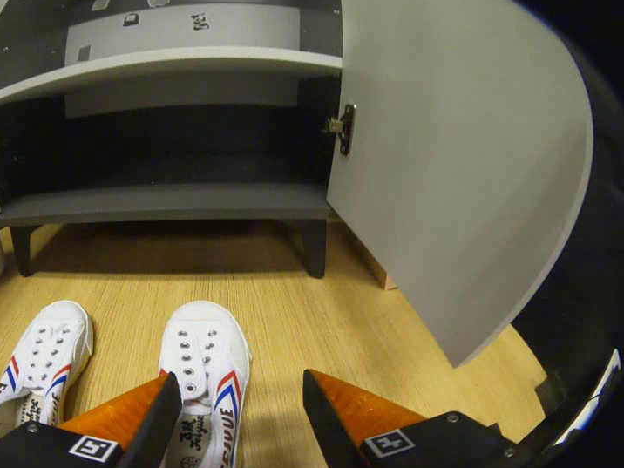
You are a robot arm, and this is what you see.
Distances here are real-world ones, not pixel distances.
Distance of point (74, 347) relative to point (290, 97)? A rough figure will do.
68 cm
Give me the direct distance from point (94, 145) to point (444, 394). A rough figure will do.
83 cm
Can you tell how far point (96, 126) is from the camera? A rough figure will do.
44 cm
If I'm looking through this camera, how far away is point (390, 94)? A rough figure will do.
22 cm
